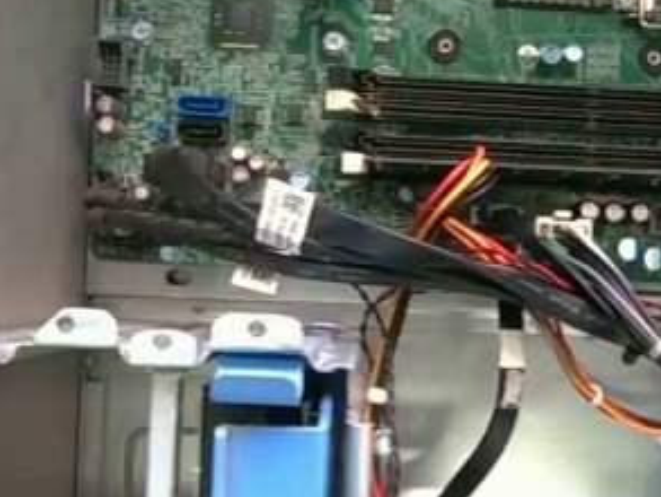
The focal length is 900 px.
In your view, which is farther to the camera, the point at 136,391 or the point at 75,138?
the point at 136,391

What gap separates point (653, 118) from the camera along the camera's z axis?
30.3 centimetres

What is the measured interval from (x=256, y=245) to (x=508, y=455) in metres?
0.136

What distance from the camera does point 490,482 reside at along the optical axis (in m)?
0.324

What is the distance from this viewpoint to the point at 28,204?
0.261 metres

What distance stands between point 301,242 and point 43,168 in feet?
0.275

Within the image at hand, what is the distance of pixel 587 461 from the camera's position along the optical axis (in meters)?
0.323

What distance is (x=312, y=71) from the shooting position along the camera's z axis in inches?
12.42

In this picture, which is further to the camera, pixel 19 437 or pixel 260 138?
pixel 260 138

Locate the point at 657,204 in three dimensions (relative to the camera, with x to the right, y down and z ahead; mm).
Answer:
(114, -15, 302)

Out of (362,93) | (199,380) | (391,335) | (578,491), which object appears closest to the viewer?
(199,380)

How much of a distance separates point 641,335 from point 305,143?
0.437 ft

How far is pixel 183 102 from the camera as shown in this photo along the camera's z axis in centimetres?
31.1

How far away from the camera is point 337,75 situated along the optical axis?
29.6cm

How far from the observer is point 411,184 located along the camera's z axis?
309 mm

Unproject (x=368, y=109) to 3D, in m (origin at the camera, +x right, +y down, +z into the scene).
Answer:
(0.013, -0.046, 0.301)

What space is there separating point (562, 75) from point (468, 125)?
40 mm

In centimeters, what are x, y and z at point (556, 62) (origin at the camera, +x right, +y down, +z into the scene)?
(7.8, -6.4, 30.4)

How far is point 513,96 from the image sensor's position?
12.03 inches

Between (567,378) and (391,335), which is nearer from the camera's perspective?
(391,335)

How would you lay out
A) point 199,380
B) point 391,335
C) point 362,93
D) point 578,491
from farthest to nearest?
1. point 578,491
2. point 362,93
3. point 391,335
4. point 199,380

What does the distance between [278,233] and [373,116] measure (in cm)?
7.8

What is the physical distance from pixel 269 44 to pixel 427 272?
0.115m
